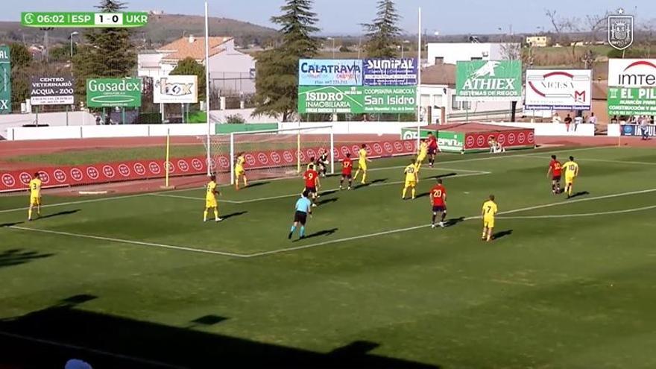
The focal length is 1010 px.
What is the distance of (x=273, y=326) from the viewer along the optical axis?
21.0 metres

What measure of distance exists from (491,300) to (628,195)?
20308mm

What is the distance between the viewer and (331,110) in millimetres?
75312

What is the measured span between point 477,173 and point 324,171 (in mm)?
7597

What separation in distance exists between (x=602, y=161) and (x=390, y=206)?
848 inches

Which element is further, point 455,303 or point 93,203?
point 93,203

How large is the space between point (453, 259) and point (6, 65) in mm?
50382

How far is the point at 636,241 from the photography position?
30797 millimetres

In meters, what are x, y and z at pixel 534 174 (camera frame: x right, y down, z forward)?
(10.05, -0.51, 49.28)

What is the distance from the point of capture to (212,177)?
34.7 meters

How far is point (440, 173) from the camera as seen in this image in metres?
49.8

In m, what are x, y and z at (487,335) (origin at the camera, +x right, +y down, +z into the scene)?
(3.19, 3.02, 20.25)

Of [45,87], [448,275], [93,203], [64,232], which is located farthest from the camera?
[45,87]

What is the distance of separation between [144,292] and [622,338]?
1109 cm

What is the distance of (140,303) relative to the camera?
2325 cm

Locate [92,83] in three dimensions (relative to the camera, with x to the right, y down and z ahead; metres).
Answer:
(-17.78, -7.61, 76.69)

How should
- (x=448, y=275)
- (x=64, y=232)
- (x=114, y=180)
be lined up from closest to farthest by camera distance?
1. (x=448, y=275)
2. (x=64, y=232)
3. (x=114, y=180)

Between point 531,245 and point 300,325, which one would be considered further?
point 531,245

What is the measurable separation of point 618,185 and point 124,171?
22.8 metres

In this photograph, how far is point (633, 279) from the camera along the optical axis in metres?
25.3

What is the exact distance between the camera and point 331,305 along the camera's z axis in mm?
22906

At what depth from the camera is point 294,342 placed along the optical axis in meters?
19.9

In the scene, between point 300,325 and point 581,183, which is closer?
point 300,325
